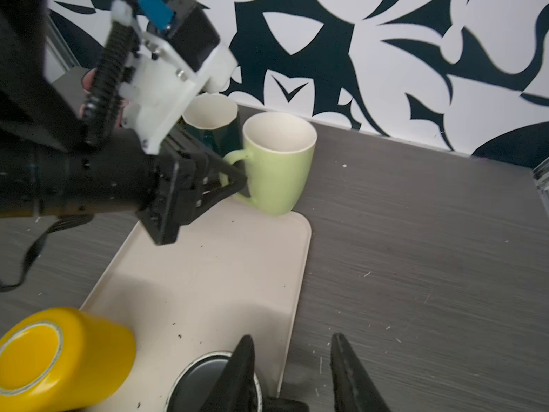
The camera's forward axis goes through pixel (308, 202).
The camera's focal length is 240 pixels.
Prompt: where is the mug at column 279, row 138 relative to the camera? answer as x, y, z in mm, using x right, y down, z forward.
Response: (-21, -86, 301)

